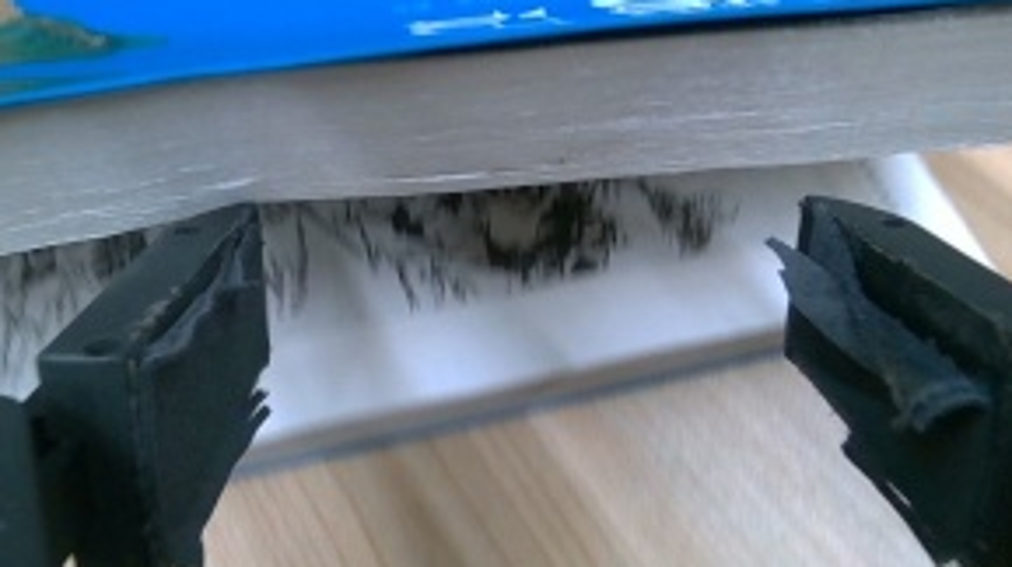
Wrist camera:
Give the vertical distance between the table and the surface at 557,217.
roughly 0.000 metres
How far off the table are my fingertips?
roughly 0.046 metres
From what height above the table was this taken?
roughly 0.146 metres
